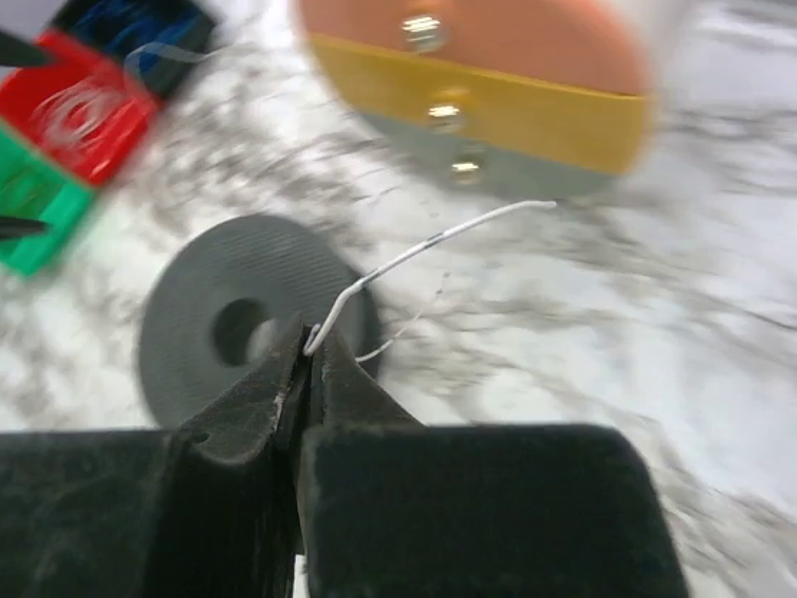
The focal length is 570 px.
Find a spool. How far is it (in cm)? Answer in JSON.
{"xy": [256, 270], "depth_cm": 45.4}
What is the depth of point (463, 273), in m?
0.463
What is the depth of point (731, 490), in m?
0.351
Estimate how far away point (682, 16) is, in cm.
29.0
